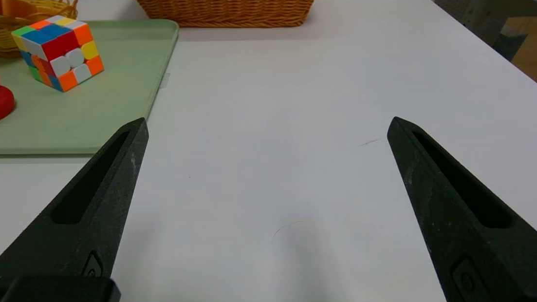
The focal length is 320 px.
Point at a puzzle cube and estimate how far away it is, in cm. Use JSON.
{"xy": [56, 45], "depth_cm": 30.7}
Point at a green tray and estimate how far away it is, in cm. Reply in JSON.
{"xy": [58, 122], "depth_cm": 29.6}
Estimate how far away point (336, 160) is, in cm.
25.4
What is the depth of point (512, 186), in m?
0.23
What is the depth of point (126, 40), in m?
0.42
